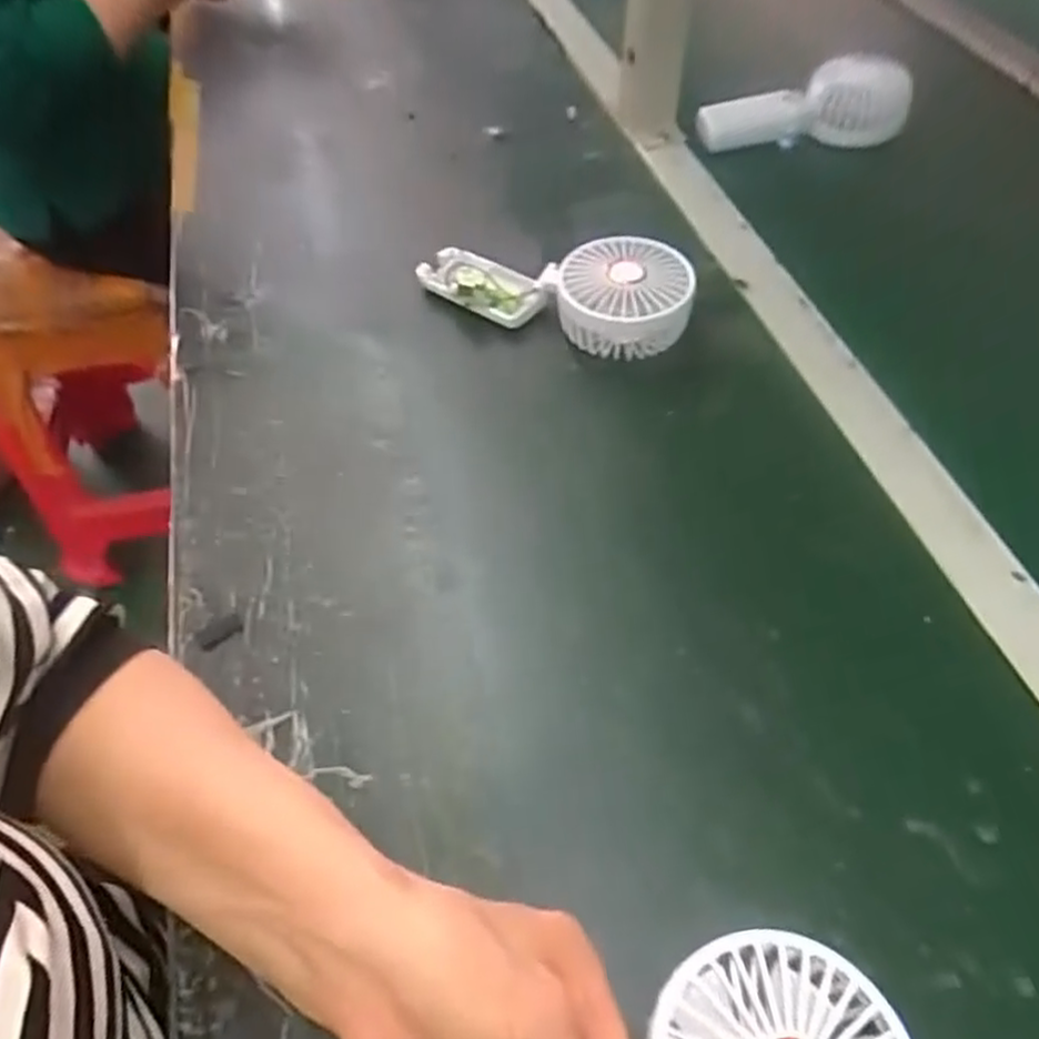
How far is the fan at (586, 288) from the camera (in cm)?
51.1
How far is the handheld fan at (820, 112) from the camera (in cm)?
66.4
